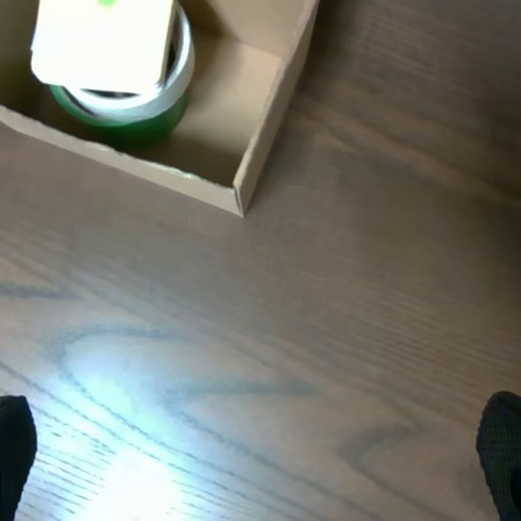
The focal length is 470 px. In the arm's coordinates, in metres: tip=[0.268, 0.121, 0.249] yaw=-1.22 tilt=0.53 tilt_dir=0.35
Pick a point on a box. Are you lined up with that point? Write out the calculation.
Box: pixel (252, 35)
Going straight down, the gripper lands at: (255, 341)
Offset right in the image ≈ -0.003 m
Offset up in the image ≈ 0.228 m
Image right, in the arm's axes = (cos(yaw), sin(yaw)) = (cos(-1.22), sin(-1.22)) = (0.344, -0.939)
Image up, in the arm's axes = (-sin(yaw), cos(yaw)) = (0.939, 0.344)
Move = offset right × image right + offset up × image up = -0.003 × (0.344, -0.939) + 0.228 × (0.939, 0.344) = (0.213, 0.081) m
New position = tip + move = (0.268, 0.121) + (0.213, 0.081) = (0.481, 0.202) m
Length of the move = √(0.213² + 0.081²) = 0.228 m
Lined up (within 0.02 m)? 0.228 ≥ 0.02, so no
